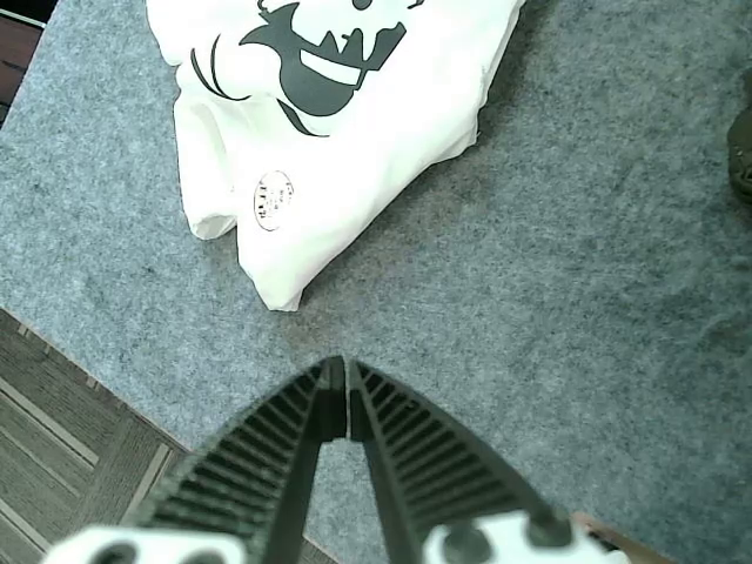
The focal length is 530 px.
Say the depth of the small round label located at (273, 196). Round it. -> 0.22 m
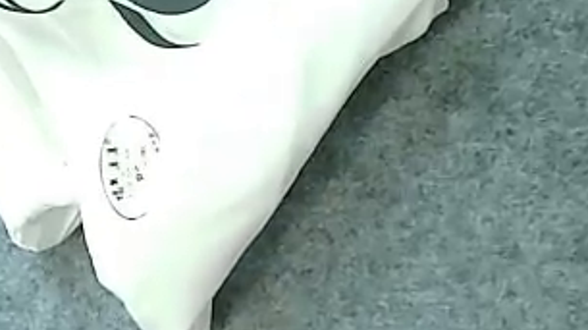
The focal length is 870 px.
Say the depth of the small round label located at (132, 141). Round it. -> 0.22 m
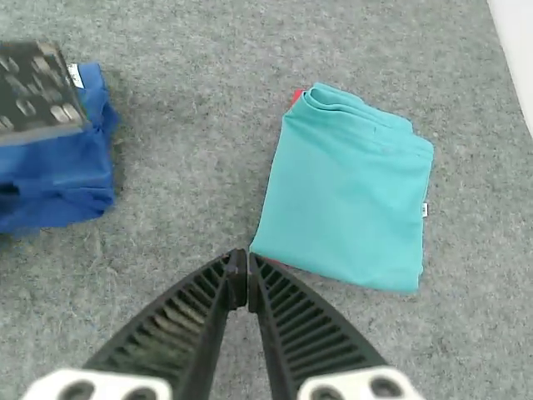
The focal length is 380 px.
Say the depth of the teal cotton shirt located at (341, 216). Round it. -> 0.32 m
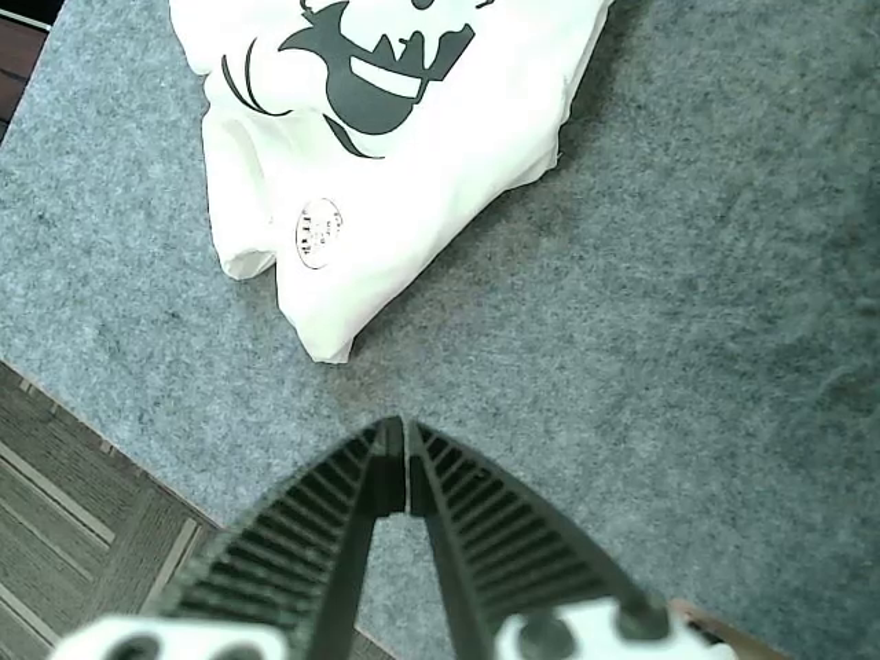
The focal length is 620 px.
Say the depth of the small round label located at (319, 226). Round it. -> 0.23 m
